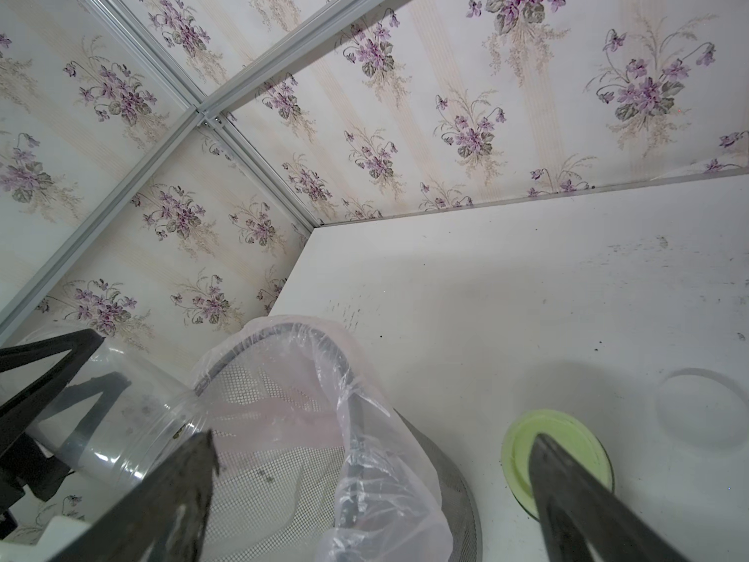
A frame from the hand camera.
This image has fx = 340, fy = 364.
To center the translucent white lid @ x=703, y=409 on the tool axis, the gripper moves 32cm to the right and 18cm down.
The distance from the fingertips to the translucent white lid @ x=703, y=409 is 41cm.
